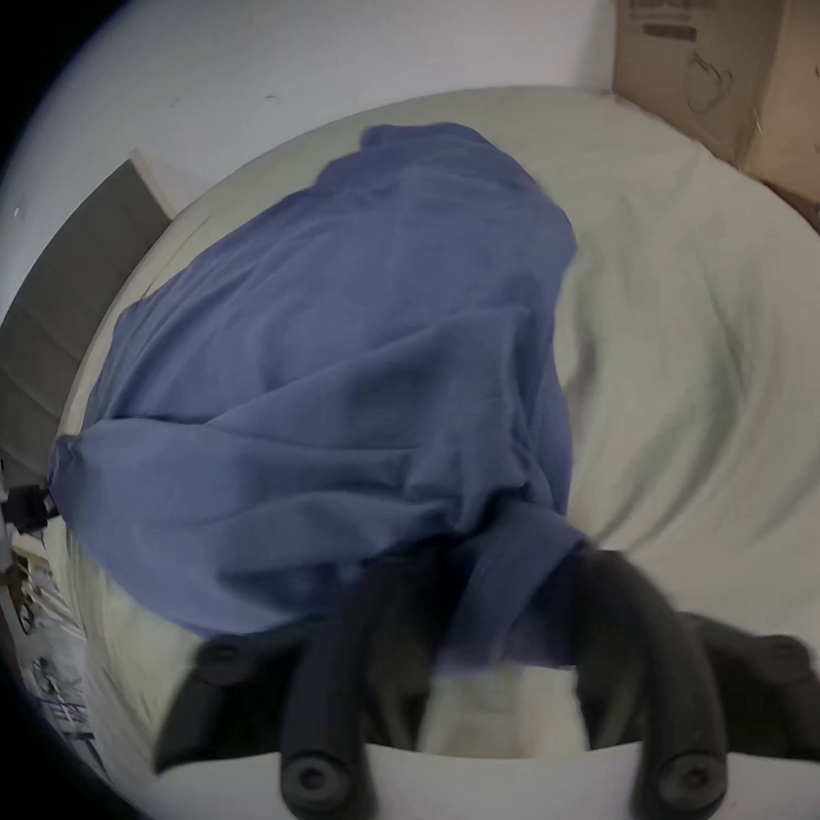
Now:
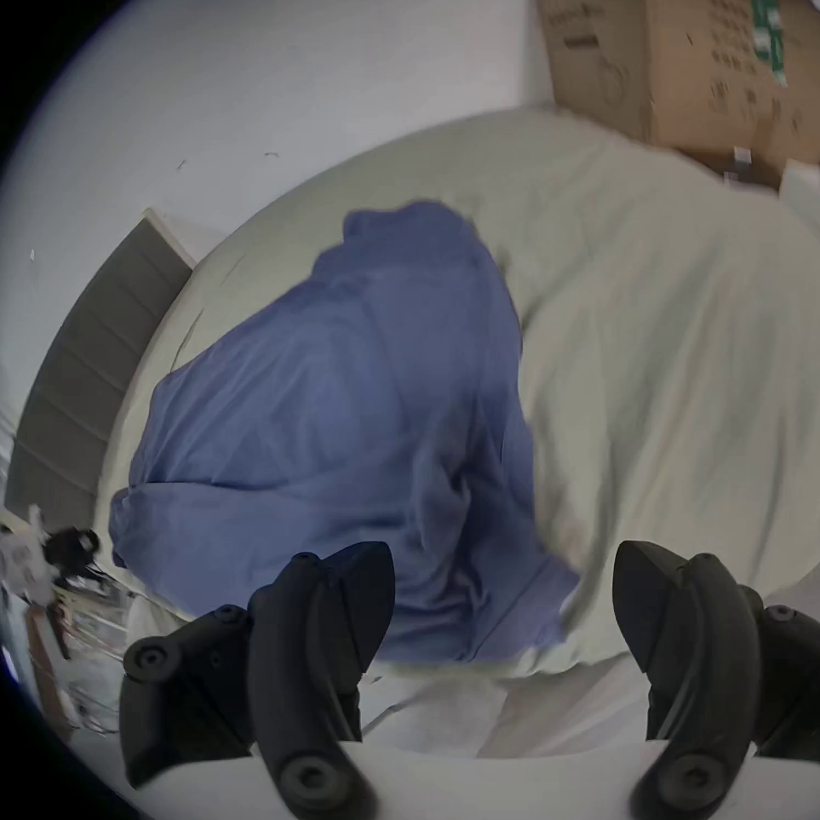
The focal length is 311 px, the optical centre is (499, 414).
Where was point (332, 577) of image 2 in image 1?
on the gripper
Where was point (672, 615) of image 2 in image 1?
on the gripper
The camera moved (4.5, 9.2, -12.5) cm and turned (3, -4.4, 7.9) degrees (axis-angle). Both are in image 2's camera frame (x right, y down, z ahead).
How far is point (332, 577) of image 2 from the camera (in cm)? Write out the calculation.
In image 1: it moves with the camera, so can't triangulate
Estimated depth ≈ 6.9 cm
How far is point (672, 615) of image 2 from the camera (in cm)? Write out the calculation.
In image 1: it moves with the camera, so can't triangulate
Estimated depth ≈ 6.5 cm
